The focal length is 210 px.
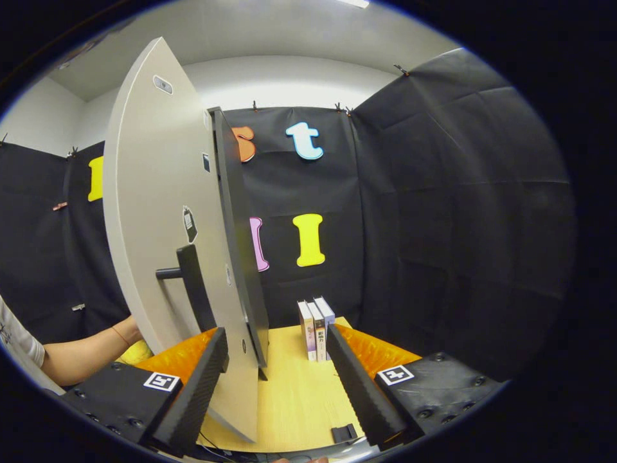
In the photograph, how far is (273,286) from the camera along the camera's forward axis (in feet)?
3.205

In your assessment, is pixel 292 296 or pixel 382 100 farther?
pixel 292 296

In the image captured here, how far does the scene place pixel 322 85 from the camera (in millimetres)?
1031

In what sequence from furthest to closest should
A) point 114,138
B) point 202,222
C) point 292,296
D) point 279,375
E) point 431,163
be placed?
point 292,296 > point 431,163 > point 279,375 > point 202,222 > point 114,138

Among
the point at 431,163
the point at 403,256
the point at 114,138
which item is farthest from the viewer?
the point at 403,256

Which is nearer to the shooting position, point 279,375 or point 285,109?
point 279,375

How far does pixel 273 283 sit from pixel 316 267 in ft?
0.761

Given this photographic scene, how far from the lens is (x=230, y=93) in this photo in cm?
90.8

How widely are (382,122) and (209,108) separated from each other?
0.758 m

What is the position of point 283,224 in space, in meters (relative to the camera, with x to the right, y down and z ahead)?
(-0.115, -0.036, 0.964)

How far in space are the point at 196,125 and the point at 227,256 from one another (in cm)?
28.3

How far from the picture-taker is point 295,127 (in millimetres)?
954

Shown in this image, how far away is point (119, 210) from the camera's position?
85 millimetres

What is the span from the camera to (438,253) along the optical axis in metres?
0.646

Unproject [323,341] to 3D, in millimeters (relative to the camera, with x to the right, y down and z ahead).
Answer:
(61, 375, 544)

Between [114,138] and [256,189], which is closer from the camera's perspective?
[114,138]

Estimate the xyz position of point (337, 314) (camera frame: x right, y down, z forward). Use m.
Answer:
(0.175, 0.518, 1.057)

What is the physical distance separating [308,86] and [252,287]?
4.367ft

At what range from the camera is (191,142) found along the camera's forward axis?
0.770 feet

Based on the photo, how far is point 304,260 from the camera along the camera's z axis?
1.000 metres

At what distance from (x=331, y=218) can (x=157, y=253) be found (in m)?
0.924

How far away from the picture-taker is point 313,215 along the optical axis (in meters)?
0.994

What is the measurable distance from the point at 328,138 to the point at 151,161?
1.029 metres
